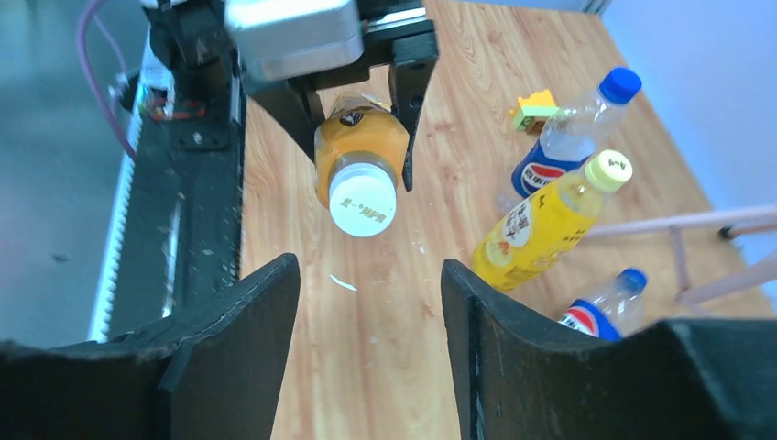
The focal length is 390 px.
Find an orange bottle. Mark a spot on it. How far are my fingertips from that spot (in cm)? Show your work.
Where the fingertips would meet: at (368, 265), depth ≈ 14.9 cm
Orange bottle: at (363, 137), depth ≈ 19.5 cm
Forward = object depth − fingertip depth = 19.5 − 14.9 = 4.6 cm
Right of the fingertips ≈ -0.5 cm
Down from the fingertips ≈ -5.8 cm
Straight-line distance = √(forward² + right² + down²) = √(4.6² + (-0.5)² + (-5.8)²) = 7.4 cm
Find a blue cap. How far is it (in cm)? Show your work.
Location: (618, 87)
Opposite edges: (608, 99), (632, 72)
Size in pixels = √((632 − 608)² + (99 − 72)²) = 36 px
Physical size ≈ 3.0 cm
Distance from the camera = focal length × physical size / size in pixels = 390 × 3.0 / 36 = 32.5 cm
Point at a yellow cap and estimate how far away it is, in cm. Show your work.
Location: (607, 169)
Opposite edges: (594, 185), (623, 156)
Size in pixels = √((623 − 594)² + (185 − 156)²) = 41 px
Physical size ≈ 3.3 cm
Distance from the camera = focal length × physical size / size in pixels = 390 × 3.3 / 41 = 31.4 cm
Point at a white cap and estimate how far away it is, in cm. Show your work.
Location: (363, 192)
Opposite edges: (362, 163), (362, 236)
Size in pixels = 236 − 163 = 73 px
Physical size ≈ 3.3 cm
Distance from the camera = focal length × physical size / size in pixels = 390 × 3.3 / 73 = 17.6 cm
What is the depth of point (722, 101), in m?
0.62
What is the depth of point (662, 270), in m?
0.54
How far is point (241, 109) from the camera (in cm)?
53.9
